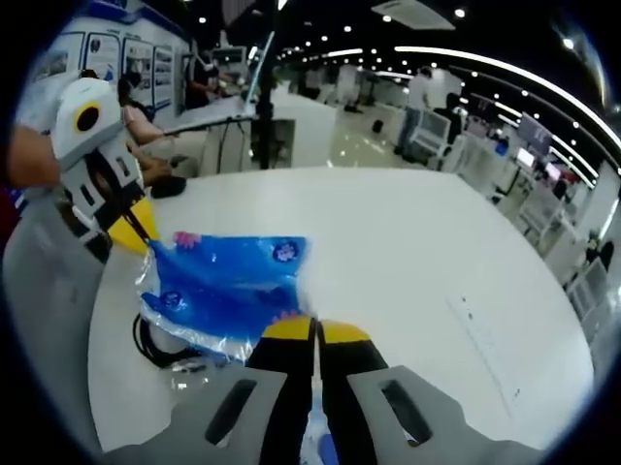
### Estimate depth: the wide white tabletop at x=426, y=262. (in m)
The wide white tabletop at x=426, y=262 sits about 0.335 metres away.

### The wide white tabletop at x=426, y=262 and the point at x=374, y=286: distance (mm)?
Somewhere around 129 millimetres.

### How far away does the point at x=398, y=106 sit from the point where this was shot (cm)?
About 398.6 centimetres from the camera.

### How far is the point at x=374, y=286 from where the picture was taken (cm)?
Around 28.7 centimetres.

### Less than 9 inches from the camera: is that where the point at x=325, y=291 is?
no

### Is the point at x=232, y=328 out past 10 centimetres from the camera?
yes

